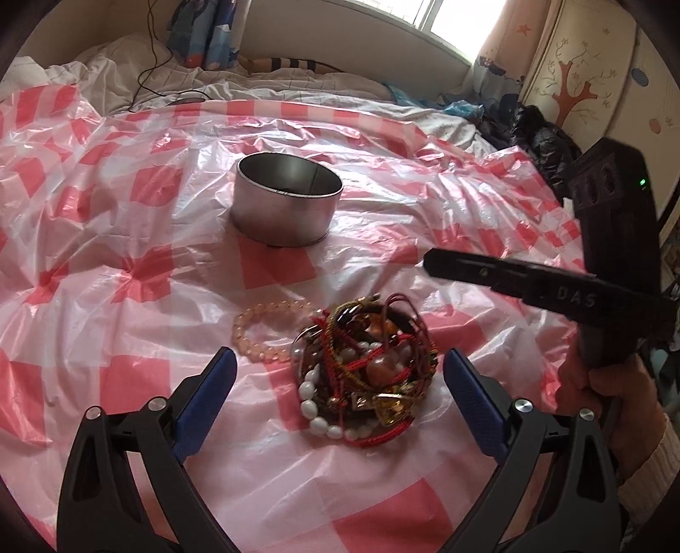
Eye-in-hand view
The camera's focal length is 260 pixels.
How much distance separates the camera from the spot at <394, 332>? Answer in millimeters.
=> 166
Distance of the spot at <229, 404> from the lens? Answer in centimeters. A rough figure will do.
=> 12
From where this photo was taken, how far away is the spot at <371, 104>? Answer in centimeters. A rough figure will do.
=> 67
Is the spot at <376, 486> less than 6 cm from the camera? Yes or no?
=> no
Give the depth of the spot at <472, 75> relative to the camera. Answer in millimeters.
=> 935
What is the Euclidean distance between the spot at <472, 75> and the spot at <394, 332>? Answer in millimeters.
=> 1504
